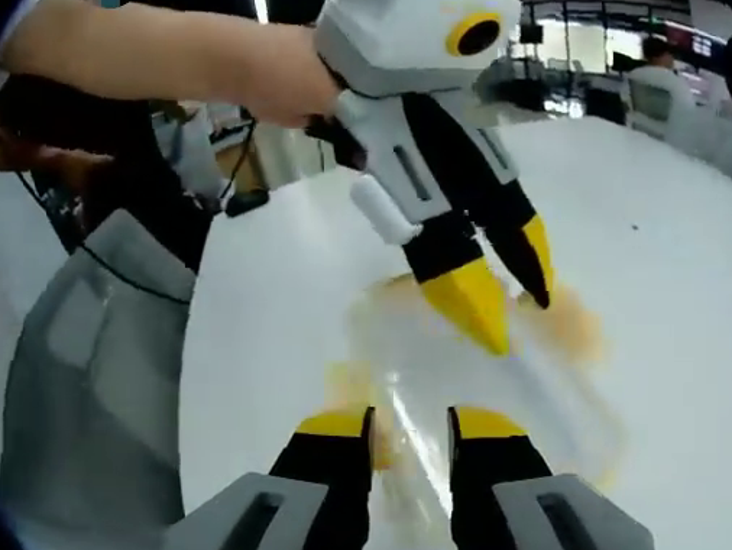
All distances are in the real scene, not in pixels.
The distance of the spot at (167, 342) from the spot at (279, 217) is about 281 mm.
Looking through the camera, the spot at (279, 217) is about 516 mm away.
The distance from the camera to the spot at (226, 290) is 385 mm.
